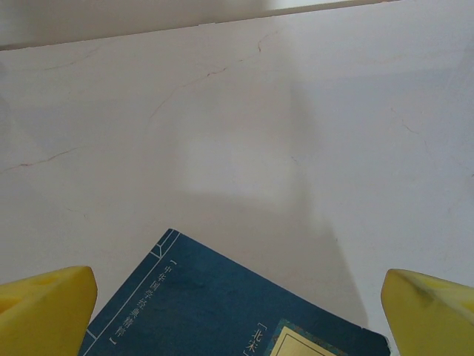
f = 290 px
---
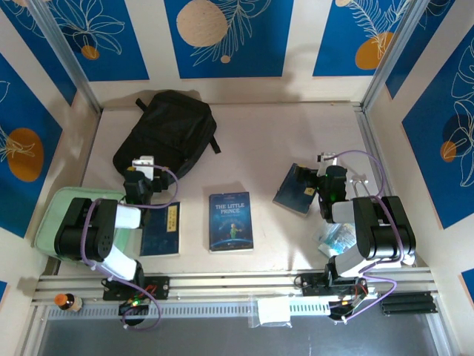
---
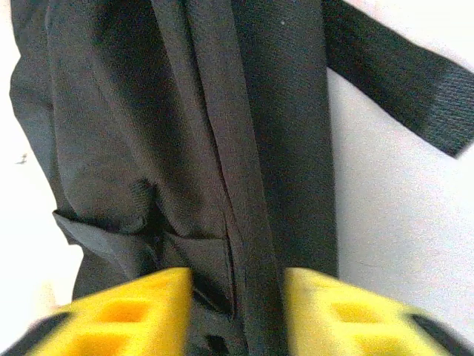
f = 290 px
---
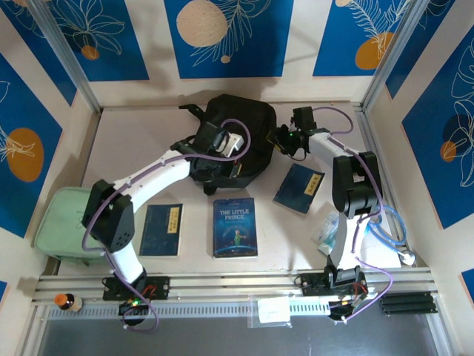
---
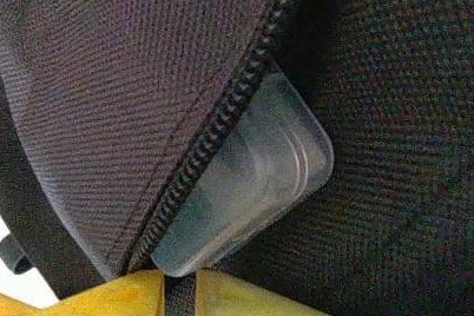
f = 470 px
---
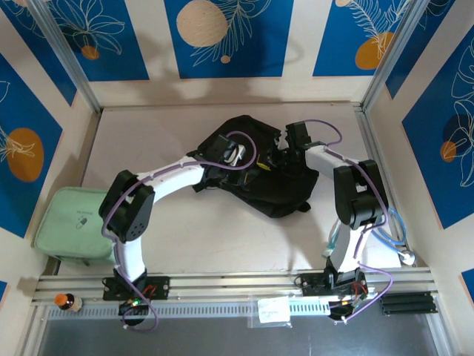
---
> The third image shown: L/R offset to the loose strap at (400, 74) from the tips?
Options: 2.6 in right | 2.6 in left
2.6 in right
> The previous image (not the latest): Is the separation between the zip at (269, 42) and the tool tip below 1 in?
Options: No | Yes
No
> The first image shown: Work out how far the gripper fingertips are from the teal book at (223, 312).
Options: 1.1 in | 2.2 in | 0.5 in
2.2 in
